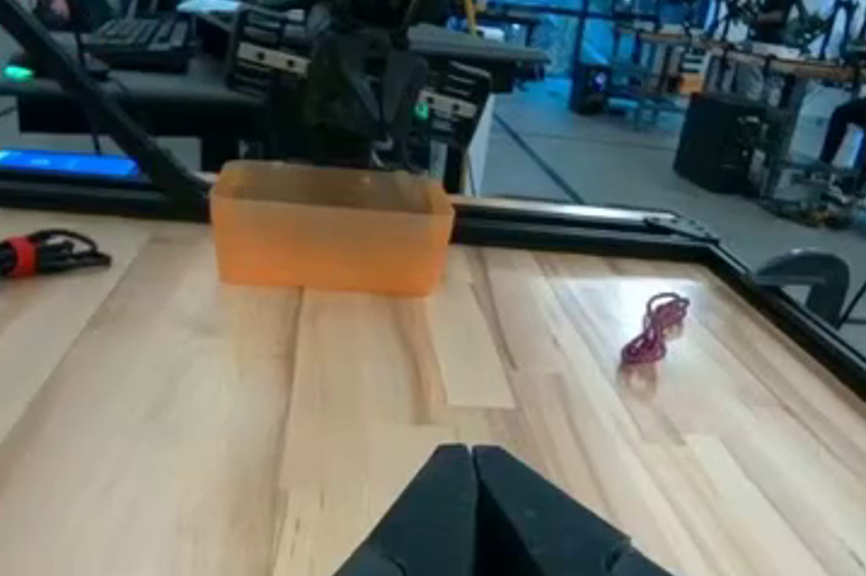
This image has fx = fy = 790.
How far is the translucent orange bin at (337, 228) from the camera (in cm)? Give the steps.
Physical span ≈ 17.2 cm
Edge pixels: (214, 220), (448, 236)
Span in pixels = √((448 − 214)² + (236 − 220)²) = 235 px
Depth = focal length × physical span / span in pixels = 790 × 17.2 / 235 = 57.8 cm
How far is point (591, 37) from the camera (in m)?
5.459
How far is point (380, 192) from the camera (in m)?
0.683
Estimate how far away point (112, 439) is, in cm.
39.7
